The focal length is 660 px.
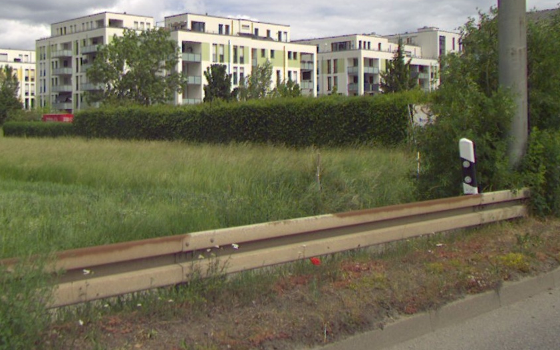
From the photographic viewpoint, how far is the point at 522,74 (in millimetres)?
9073

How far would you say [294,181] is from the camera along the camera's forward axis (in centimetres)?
1683

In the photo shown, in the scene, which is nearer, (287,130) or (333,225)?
(333,225)

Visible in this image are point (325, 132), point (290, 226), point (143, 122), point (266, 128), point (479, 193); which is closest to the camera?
point (479, 193)

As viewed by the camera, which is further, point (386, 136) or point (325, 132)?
point (325, 132)

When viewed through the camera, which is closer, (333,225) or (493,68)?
(493,68)

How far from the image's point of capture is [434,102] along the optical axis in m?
8.11

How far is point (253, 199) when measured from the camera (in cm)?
1564

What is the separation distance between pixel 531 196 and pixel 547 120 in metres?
1.19

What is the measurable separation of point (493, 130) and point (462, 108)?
424mm

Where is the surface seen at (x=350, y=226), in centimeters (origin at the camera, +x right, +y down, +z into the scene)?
(148, 107, 1540)

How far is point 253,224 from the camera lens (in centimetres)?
1421

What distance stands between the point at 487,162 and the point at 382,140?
32.4 m

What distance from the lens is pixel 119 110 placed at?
56057 millimetres

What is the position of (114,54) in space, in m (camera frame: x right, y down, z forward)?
(-15.96, -11.22, 62.06)

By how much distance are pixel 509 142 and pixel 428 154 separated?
0.86 metres

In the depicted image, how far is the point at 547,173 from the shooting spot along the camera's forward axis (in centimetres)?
796

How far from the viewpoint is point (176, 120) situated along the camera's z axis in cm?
5111

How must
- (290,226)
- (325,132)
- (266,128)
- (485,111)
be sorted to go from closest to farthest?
(485,111) → (290,226) → (325,132) → (266,128)

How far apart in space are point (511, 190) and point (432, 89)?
4.76 feet

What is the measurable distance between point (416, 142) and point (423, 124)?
35 cm

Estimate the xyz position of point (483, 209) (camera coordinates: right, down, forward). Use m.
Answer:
(2.03, 0.32, 7.32)

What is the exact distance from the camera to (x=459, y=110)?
325 inches
